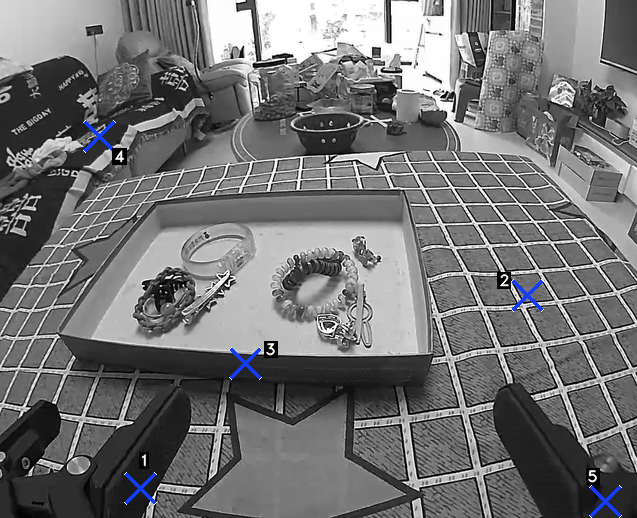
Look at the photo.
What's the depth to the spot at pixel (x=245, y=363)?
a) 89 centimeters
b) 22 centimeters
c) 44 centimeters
b)
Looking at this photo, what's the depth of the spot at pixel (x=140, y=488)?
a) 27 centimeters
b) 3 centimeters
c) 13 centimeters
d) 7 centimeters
d)
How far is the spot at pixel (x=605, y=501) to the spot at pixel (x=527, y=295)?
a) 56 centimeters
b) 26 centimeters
b)
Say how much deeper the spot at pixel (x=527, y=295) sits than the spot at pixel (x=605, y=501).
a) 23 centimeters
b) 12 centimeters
a)
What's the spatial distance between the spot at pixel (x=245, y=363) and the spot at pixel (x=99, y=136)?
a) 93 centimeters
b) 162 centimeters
b)
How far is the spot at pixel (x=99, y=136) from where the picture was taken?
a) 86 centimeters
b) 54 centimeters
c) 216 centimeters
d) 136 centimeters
d)
